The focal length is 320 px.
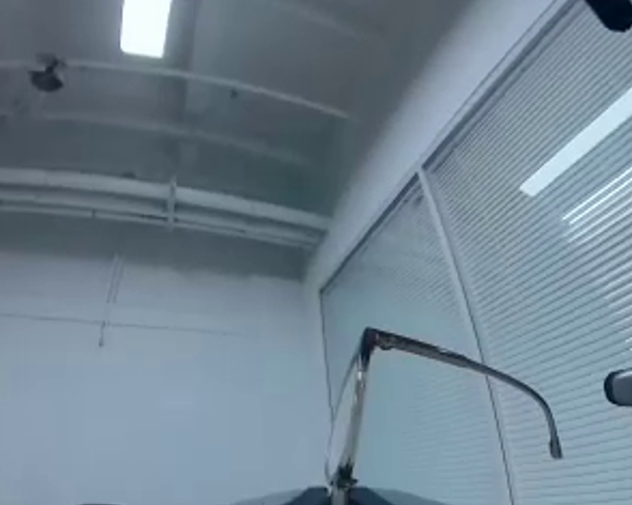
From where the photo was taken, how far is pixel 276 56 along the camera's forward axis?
211.7 centimetres

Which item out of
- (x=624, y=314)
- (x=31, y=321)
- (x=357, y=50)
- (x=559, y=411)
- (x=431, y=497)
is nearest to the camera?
(x=624, y=314)

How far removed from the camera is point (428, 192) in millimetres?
1262

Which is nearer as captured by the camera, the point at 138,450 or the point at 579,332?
the point at 579,332

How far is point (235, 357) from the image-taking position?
191.4 centimetres

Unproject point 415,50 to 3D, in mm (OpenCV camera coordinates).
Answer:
(492, -1063, 1578)

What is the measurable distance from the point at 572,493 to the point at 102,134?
126.95 inches

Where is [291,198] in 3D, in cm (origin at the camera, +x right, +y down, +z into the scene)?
(-19.6, -43.1, 263.3)

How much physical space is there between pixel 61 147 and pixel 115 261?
1059 mm

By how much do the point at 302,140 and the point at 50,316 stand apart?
2.084 metres

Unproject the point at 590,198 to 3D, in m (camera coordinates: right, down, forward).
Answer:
(0.689, -0.173, 0.691)

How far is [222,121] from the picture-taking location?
7.825ft

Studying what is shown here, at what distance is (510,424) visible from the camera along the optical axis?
0.720 m

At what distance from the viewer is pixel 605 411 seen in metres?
0.513

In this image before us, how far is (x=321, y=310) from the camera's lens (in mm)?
2057

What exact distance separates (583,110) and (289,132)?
6.792 ft

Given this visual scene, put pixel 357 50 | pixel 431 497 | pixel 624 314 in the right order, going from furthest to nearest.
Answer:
pixel 357 50, pixel 431 497, pixel 624 314

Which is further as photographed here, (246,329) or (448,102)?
(246,329)

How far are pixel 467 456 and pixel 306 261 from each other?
184.2 centimetres

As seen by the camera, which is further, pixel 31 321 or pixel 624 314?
pixel 31 321

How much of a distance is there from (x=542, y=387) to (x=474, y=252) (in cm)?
49.2

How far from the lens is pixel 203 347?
1.888 m

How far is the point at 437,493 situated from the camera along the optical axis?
857 mm
